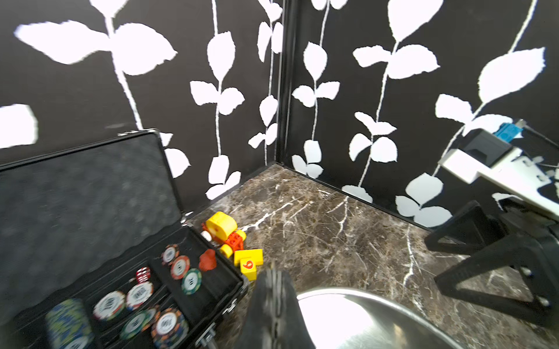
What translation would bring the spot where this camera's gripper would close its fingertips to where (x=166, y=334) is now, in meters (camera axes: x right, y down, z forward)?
(-0.158, 0.176, 0.190)

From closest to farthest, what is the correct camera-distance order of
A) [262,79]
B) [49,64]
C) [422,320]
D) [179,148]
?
1. [422,320]
2. [49,64]
3. [179,148]
4. [262,79]

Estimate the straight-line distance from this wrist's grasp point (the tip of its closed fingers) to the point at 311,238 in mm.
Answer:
408

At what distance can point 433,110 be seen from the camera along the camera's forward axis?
0.49m

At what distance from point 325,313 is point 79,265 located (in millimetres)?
396

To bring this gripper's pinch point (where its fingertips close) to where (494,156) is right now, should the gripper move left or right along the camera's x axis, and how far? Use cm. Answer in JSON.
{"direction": "right", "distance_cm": 21.3}

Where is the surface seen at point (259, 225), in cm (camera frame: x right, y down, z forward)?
(-3.9, 13.6, 50.3)

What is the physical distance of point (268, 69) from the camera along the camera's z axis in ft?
2.07

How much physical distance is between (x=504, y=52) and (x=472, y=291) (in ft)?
1.61

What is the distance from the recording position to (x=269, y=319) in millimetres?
65

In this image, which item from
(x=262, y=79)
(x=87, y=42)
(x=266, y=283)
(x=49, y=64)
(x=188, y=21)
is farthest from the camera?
(x=262, y=79)

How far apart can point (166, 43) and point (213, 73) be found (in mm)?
118

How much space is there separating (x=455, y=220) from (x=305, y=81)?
560mm

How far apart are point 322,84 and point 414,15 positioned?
0.26 m

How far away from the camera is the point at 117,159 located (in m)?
0.34

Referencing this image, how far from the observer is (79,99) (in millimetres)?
305

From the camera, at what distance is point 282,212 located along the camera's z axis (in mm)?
548

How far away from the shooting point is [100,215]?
13.22 inches

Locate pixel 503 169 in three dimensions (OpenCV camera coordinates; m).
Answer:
(0.220, 0.001, 0.188)

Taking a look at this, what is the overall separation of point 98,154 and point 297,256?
0.41 m

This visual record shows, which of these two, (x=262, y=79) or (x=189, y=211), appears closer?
(x=189, y=211)

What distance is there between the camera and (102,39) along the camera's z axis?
1.000 ft

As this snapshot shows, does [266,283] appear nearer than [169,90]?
Yes

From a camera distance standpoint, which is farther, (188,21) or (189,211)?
(189,211)

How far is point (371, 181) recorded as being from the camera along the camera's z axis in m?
0.66

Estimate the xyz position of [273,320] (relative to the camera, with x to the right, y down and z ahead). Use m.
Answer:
(0.000, 0.047, 0.065)

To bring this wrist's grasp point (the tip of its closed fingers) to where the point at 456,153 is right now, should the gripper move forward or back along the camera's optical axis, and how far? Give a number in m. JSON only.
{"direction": "forward", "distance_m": 0.109}
